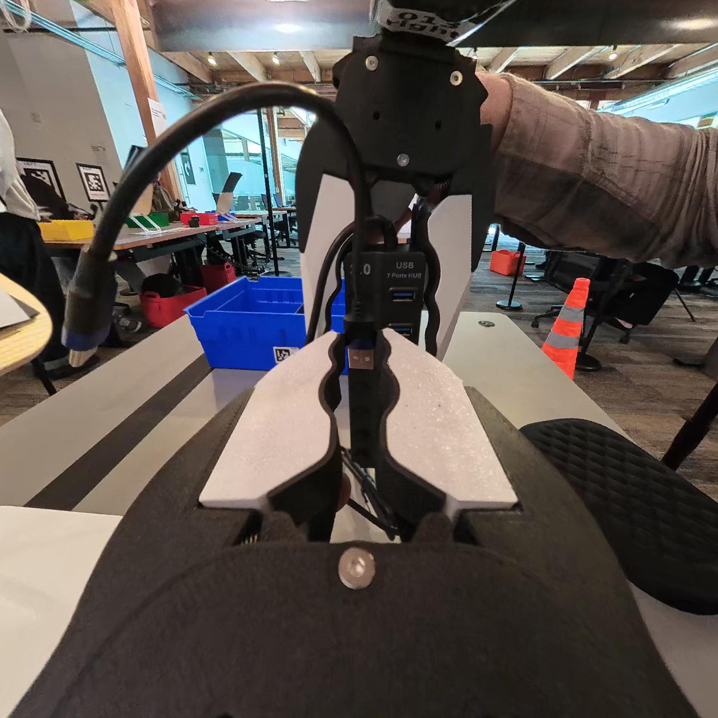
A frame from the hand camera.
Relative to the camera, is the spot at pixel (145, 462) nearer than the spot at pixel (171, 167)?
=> yes
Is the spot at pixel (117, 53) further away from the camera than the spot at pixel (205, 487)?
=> yes
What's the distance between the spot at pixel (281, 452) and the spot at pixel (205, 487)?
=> 1.7 centimeters
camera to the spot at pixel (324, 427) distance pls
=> 7.9 centimeters
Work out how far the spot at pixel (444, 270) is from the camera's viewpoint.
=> 16.9 centimeters
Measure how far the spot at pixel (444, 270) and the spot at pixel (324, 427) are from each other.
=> 12.5 centimeters
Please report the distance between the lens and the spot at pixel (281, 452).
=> 7.3 centimeters
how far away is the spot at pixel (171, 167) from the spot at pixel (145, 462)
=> 473.6 centimeters
